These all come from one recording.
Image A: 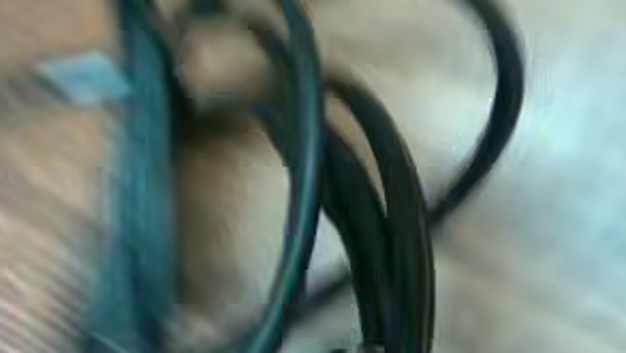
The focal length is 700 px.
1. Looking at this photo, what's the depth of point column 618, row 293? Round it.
approx. 15 centimeters
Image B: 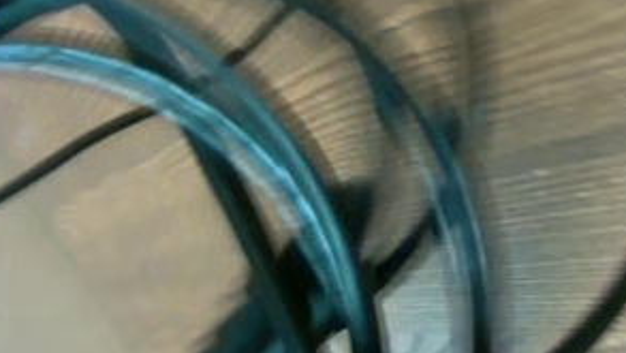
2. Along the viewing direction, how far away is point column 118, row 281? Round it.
approx. 78 centimeters
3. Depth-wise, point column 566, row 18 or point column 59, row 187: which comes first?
point column 566, row 18
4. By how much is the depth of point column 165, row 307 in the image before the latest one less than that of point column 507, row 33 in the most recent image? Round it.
8 centimeters
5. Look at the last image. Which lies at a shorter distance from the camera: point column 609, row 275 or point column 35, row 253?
point column 609, row 275
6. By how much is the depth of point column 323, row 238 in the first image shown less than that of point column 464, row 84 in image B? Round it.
11 centimeters
